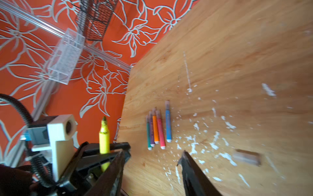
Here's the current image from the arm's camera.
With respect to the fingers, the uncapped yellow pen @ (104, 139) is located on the left.
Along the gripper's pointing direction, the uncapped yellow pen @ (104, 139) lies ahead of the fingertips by 68 mm.
